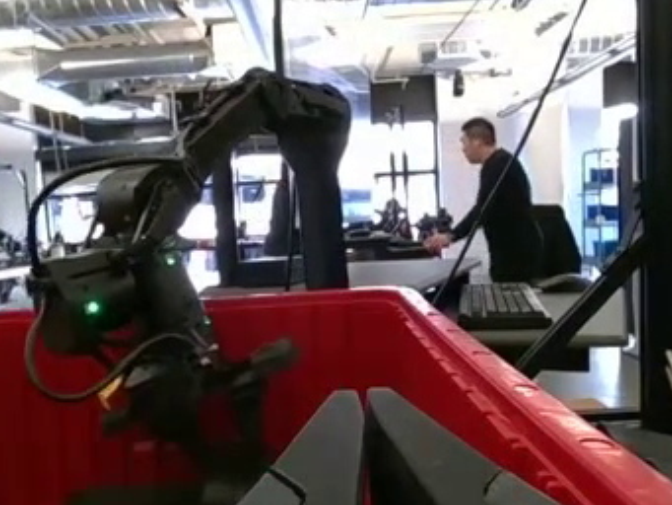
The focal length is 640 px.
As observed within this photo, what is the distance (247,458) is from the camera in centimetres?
52.9

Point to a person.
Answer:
(507, 204)

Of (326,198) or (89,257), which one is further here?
(326,198)

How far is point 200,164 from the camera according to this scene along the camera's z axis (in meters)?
0.549

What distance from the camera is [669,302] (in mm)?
741

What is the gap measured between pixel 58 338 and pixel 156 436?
0.447ft

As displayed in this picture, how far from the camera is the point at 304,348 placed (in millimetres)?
548

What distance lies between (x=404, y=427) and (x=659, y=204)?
2.403ft

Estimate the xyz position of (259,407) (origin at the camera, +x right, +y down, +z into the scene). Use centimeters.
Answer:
(-6.4, 12.9, 52.1)

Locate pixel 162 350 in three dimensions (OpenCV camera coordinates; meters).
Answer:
(-0.137, 0.077, 0.494)

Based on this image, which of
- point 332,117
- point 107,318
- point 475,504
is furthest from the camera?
point 332,117

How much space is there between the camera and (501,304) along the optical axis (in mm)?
1187

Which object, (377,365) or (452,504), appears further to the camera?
(377,365)

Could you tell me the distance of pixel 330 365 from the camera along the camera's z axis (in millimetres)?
541

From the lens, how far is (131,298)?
0.492 metres

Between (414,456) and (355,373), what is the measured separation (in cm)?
46.6

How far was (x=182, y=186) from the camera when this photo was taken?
0.524 m

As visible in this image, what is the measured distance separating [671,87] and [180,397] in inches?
23.98
